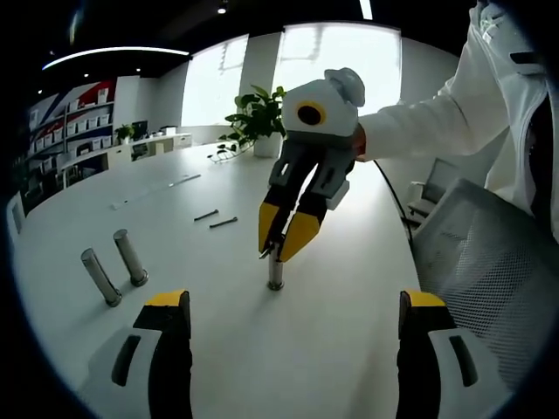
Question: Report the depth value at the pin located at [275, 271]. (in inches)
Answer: around 7.0 in

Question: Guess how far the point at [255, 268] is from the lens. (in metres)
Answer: around 0.215 m

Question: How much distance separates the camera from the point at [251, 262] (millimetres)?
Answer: around 223 mm

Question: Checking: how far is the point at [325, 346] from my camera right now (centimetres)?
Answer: around 13.2 cm

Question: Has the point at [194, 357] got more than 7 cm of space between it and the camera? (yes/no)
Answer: yes

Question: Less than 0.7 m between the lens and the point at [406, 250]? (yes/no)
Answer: yes

